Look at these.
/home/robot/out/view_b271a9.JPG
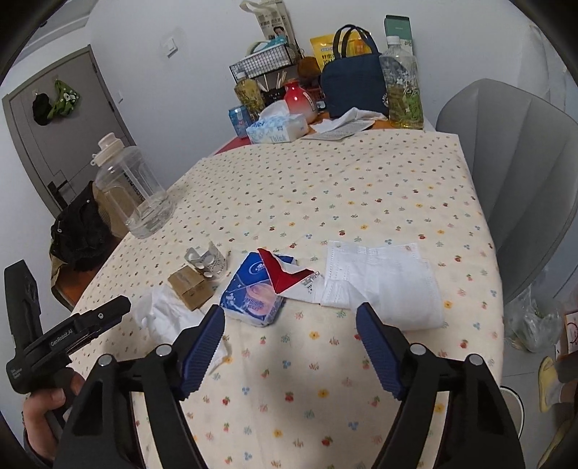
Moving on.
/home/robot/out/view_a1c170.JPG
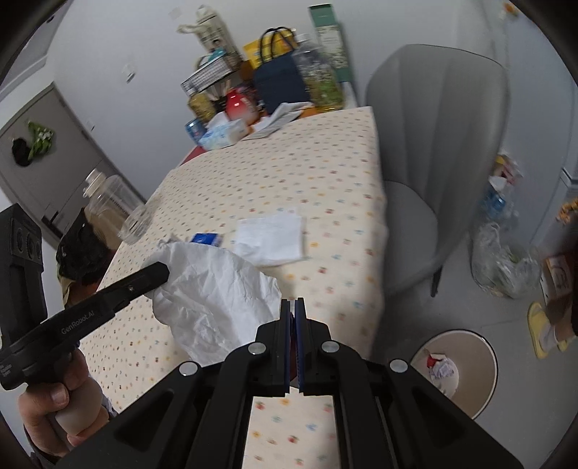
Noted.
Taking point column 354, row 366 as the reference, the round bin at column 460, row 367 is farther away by 37 centimeters.
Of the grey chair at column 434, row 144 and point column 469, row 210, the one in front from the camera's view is point column 469, row 210.
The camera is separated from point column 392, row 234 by 56 centimeters.
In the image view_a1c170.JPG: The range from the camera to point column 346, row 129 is 40 centimeters.
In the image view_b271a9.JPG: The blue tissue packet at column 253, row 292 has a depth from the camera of 19 centimeters.
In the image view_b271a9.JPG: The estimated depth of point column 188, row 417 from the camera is 14 centimeters.
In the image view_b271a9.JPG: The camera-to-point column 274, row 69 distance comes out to 63 centimeters.
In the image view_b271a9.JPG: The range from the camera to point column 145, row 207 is 37 centimeters.
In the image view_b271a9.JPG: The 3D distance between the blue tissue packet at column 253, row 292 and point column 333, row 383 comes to 10 centimeters.
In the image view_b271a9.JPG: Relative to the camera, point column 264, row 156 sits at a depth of 47 centimeters.
